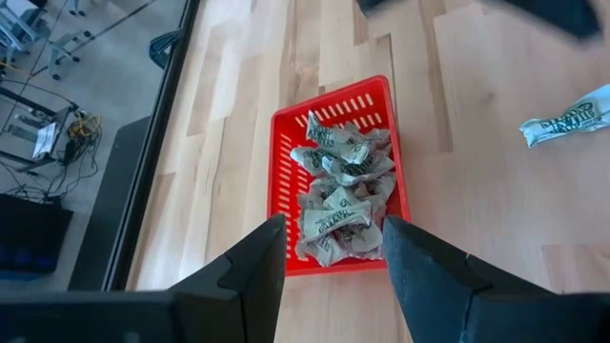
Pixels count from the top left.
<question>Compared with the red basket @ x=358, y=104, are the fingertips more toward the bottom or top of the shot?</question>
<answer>bottom</answer>
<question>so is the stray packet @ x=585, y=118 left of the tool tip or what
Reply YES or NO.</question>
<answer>NO</answer>
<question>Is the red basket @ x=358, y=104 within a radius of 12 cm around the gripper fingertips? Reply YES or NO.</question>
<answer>NO</answer>
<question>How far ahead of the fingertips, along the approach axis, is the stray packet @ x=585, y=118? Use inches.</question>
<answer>4.6</answer>
